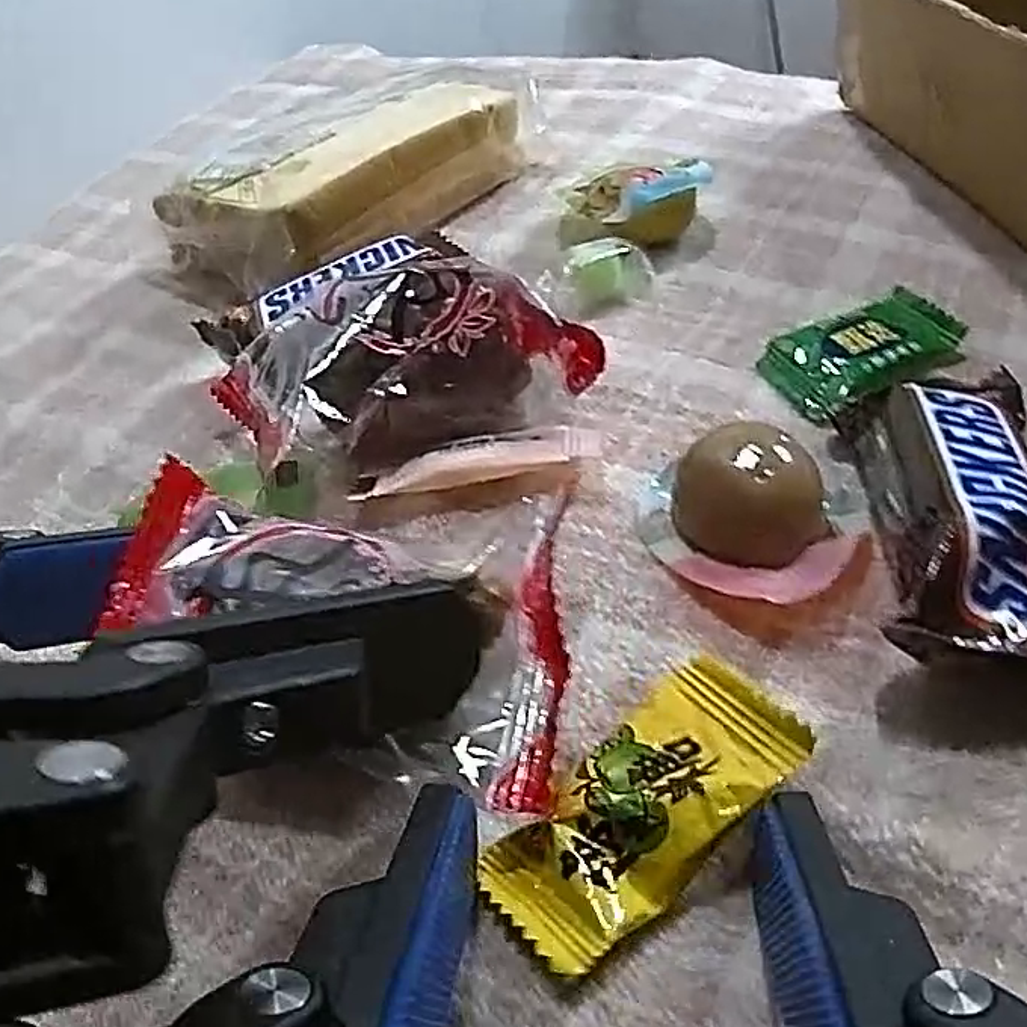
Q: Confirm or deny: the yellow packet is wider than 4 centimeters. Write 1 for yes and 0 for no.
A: 0
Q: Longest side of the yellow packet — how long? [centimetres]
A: 4.8
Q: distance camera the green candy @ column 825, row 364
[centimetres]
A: 19.0
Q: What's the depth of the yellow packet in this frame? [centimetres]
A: 12.6
